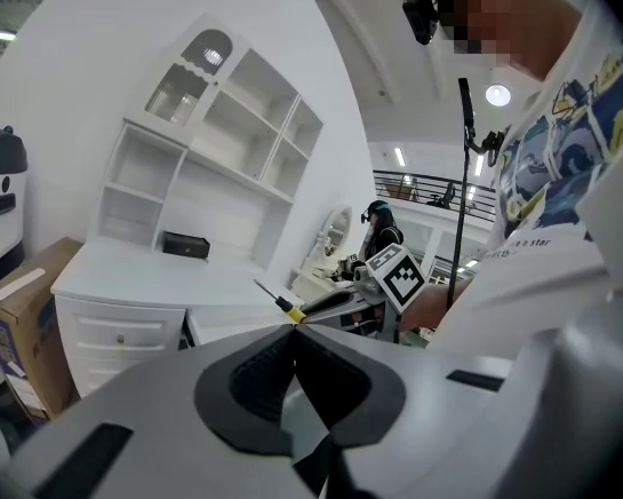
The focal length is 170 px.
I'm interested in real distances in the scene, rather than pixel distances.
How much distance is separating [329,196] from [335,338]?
5.790ft

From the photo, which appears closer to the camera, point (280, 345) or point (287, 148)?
point (280, 345)

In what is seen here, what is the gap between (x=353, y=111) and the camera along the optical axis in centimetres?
161.7

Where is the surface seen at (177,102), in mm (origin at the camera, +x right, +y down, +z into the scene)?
(-545, -611, 450)

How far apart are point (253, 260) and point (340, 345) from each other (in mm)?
1225

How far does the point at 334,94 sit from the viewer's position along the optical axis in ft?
4.309

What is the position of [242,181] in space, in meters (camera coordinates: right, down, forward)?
(-0.386, -0.386, 0.886)

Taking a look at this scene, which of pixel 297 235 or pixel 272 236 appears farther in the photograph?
pixel 297 235

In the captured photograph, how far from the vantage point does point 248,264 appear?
3.644ft

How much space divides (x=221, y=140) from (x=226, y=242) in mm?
634

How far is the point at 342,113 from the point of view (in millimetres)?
1490

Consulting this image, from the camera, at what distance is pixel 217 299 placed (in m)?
0.555

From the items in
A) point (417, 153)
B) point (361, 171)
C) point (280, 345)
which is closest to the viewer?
point (280, 345)

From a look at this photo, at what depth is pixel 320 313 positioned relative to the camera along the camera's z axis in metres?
0.239

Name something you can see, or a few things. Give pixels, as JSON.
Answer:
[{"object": "screwdriver", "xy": [280, 305]}]

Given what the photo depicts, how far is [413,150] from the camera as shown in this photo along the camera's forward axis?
4491 millimetres

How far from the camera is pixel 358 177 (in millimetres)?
2087

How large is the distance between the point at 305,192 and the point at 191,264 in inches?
42.65
